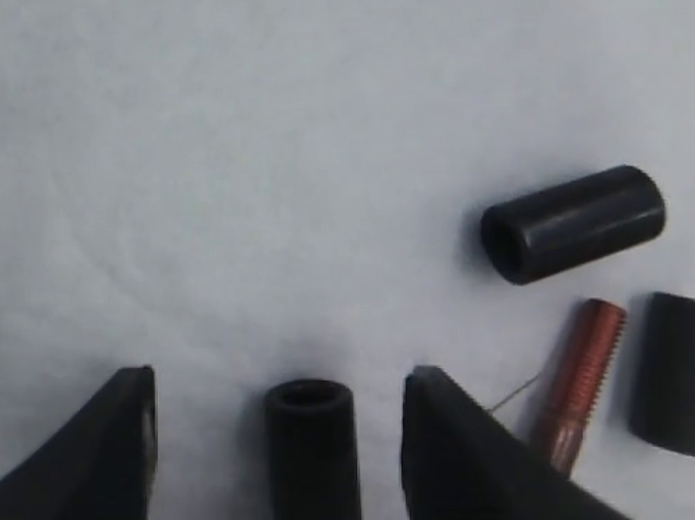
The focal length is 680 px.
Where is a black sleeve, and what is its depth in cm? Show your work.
Pixel: (313, 468)
Endpoints: (269, 479), (357, 472)
Size in pixels = √((357 − 269)² + (479 − 472)²) = 88 px
Physical size ≈ 1.7 cm
Distance = focal length × physical size ÷ size in pixels = 680 × 1.7 ÷ 88 = 13.1 cm
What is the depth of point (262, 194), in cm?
14.1
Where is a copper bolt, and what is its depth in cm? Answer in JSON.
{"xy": [576, 379], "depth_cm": 15.2}
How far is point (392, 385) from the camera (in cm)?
15.3
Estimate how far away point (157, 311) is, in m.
0.138
